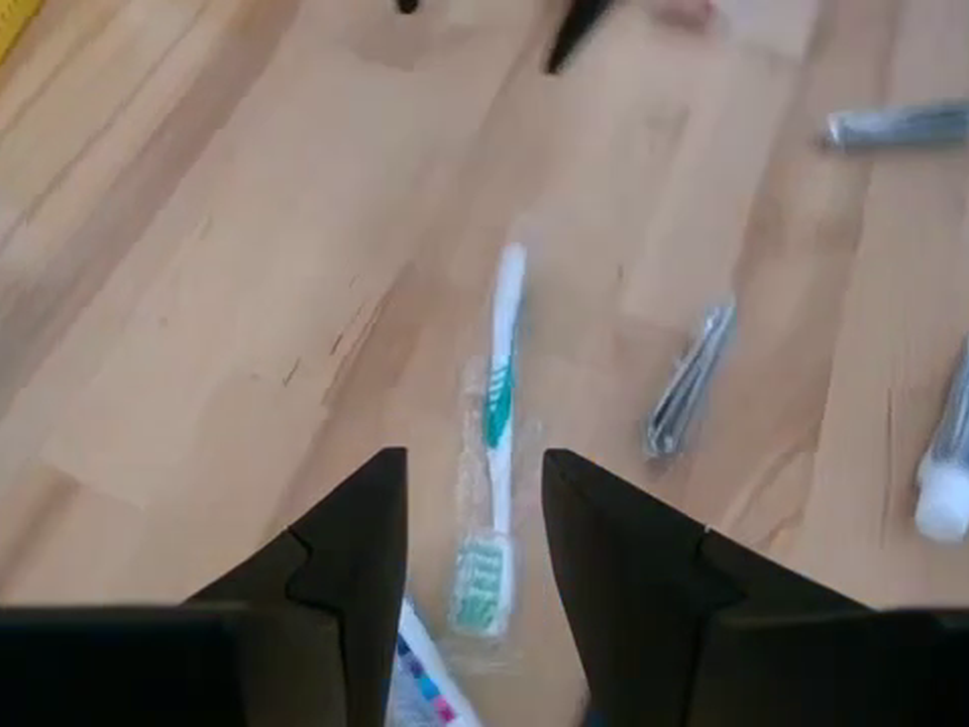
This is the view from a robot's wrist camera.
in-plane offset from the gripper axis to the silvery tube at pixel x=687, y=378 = Right: 0.098 metres, down: 0.038 metres.
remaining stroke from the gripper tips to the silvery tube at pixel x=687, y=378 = 0.150 metres.
